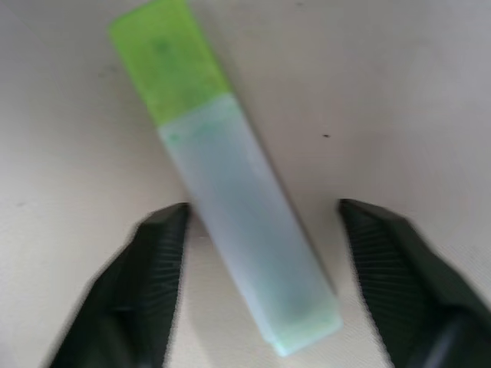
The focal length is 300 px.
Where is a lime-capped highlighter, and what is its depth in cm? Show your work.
Position in the image: (207, 136)
Opposite edges: (190, 193), (264, 156)
Apparent size = √((264 - 190)² + (193 - 156)²) = 83 px
Physical size ≈ 2.4 cm
Depth = focal length × physical size / apparent size = 300 × 2.4 / 83 = 8.7 cm
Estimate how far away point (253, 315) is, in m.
0.094
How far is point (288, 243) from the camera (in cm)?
9.0
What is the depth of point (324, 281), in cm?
9.2
